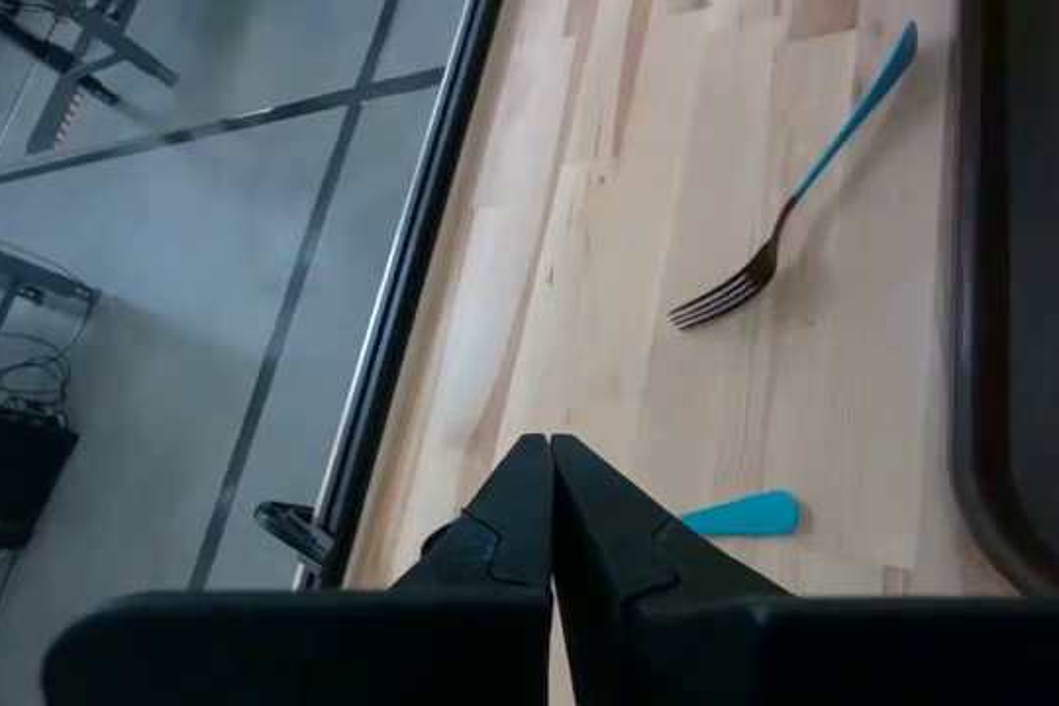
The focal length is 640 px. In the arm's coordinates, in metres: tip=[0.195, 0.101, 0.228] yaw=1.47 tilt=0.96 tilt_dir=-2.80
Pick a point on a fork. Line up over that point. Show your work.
Fork: pixel (789, 197)
Going straight down, the gripper lands at: (799, 603)
Error right in the image ≈ 0.041 m
Error up in the image ≈ 0.209 m
Image right, in the arm's axes = (cos(yaw), sin(yaw)) = (cos(1.47), sin(1.47)) = (0.101, 0.995)
Image up, in the arm's axes = (-sin(yaw), cos(yaw)) = (-0.995, 0.101)
Move = error right × image right + error up × image up = 0.041 × (0.101, 0.995) + 0.209 × (-0.995, 0.101) = (-0.204, 0.062) m
Goal = tip + move = (0.195, 0.101) + (-0.204, 0.062) = (-0.009, 0.163) m
Length of the move = √((-0.204)² + 0.062²) = 0.213 m
Lined up before the move (within 0.02 m)? 0.213 ≥ 0.02, so no
